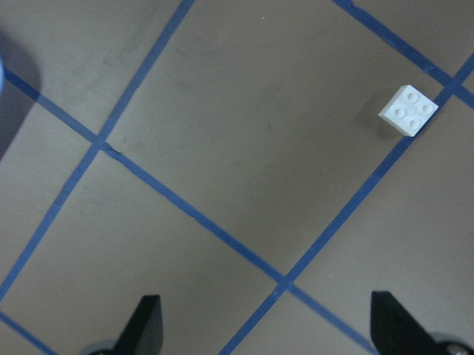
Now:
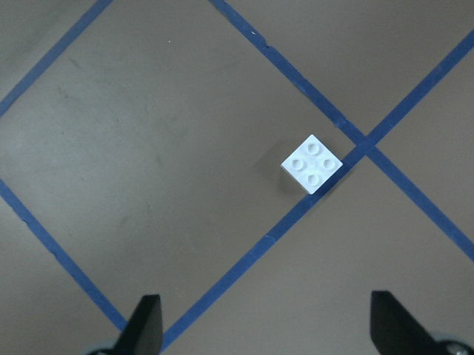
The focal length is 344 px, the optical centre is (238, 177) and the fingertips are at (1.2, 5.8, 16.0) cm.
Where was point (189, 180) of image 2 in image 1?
[298, 139]
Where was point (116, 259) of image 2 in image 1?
[246, 214]
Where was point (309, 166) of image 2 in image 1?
[410, 112]
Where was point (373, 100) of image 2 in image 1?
[457, 44]
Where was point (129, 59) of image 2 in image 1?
[228, 40]
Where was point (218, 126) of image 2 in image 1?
[318, 89]
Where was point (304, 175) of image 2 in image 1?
[405, 121]
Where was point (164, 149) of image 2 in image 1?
[272, 116]
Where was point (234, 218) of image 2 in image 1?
[342, 165]
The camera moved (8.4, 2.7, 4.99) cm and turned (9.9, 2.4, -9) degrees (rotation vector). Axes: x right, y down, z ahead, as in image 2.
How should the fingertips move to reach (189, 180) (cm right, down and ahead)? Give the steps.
In image 1: (298, 139)
Lens distortion: small
Corrected for the turn = (298, 139) rotated by (-9.9, -2.4, 9) degrees = (284, 207)
Shift in x = 284 − 189 = 95 px
Pixels from centre = 284 − 238 = 46 px
Depth = (focal length × move right − pixels from centre × move ahead) ÷ shift = (344 × 8.4 − 46 × 4.99) ÷ 95 = (2889.6 − 229.54) ÷ 95 = 2660.06 ÷ 95 = 28.0 cm
Right of the camera = (x − centre x) × depth ÷ focal length = (189 − 238) × 28.0 ÷ 344 = -4.0 cm
Down from the camera = (y − centre y) × depth ÷ focal length = (180 − 177) × 28.0 ÷ 344 = 0.2 cm
From the fingertips = (right, down, depth) − fingertips = (-4.0, 0.2, 28.0) − (1.2, 5.8, 16.0) = (-5.2, -5.6, 12.0) cm
Between the fingers? no
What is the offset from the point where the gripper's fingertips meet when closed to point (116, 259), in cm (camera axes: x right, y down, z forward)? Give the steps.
In image 1: (246, 214)
Lens distortion: small
Corrected for the turn = (246, 214) rotated by (-9.9, -2.4, 9) degrees = (221, 275)
Shift in x = 221 − 116 = 105 px
Pixels from centre = 221 − 238 = -17 px
Depth = (focal length × move right − pixels from centre × move ahead) ÷ shift = (344 × 8.4 − (-17) × 4.99) ÷ 105 = (2889.6 − (-84.83)) ÷ 105 = 2974.43 ÷ 105 = 28.3 cm
Right of the camera = (x − centre x) × depth ÷ focal length = (116 − 238) × 28.3 ÷ 344 = -10.0 cm
Down from the camera = (y − centre y) × depth ÷ focal length = (259 − 177) × 28.3 ÷ 344 = 6.7 cm
From the fingertips = (right, down, depth) − fingertips = (-10.0, 6.7, 28.3) − (1.2, 5.8, 16.0) = (-11.2, 0.9, 12.3) cm
Between the fingers? no
